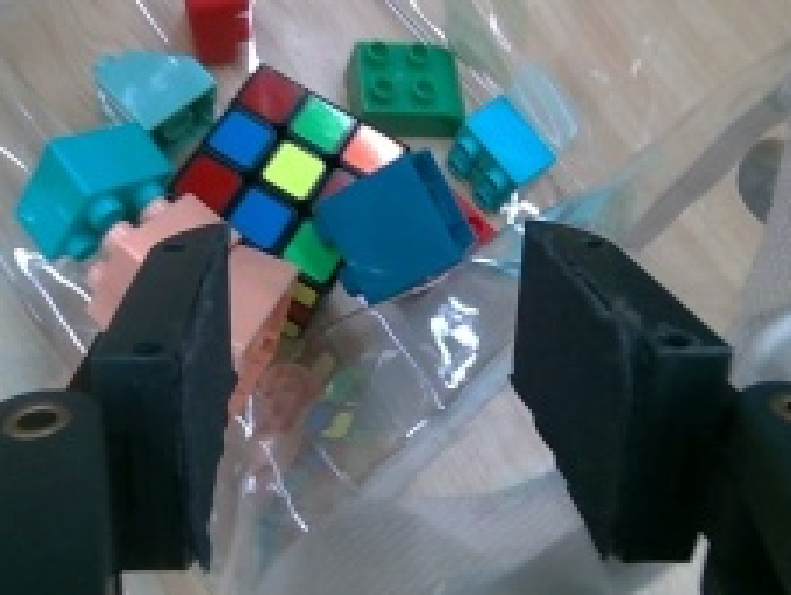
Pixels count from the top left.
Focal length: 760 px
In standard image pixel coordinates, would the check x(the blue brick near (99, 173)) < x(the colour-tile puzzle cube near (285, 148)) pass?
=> Yes.
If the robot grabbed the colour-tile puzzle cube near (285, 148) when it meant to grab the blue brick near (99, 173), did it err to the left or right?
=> Right.
